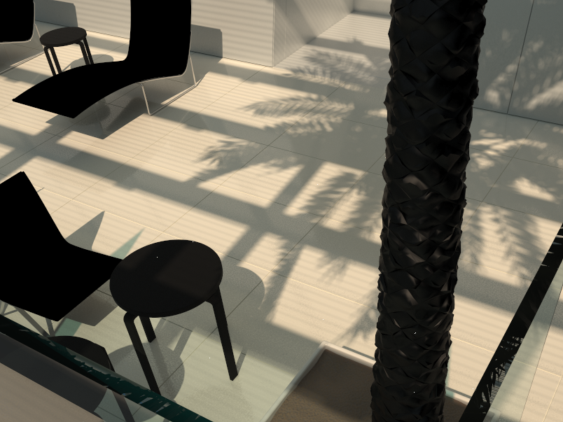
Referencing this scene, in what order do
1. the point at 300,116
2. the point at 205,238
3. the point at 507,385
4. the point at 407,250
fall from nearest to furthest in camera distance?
the point at 507,385
the point at 407,250
the point at 205,238
the point at 300,116

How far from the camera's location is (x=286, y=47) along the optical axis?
8237 mm

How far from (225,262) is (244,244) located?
10.4 inches

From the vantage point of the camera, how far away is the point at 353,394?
3.01 meters

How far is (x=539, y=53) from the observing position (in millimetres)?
6267

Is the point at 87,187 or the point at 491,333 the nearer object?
the point at 491,333

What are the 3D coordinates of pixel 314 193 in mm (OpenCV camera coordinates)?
(300, -153, 5705)

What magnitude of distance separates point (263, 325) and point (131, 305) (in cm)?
115

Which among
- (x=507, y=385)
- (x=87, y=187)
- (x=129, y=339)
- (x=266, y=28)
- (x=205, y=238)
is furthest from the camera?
(x=266, y=28)

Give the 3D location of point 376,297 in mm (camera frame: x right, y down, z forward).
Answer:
(708, 635, 4503)

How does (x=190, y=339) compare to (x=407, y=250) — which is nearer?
(x=407, y=250)

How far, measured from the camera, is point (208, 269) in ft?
12.2

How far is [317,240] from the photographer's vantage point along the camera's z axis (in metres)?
5.13

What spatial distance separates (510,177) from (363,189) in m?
1.34

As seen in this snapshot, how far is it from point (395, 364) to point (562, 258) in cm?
161

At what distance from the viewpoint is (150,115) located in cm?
727

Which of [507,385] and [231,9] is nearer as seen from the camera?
[507,385]

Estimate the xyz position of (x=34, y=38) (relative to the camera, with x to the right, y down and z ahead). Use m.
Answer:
(-3.55, -2.42, 9.60)

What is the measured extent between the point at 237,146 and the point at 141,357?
10.7 feet

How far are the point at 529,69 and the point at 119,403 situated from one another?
6.51 metres

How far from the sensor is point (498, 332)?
4.09 metres

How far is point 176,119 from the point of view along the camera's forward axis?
715cm

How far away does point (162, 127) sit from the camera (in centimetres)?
701
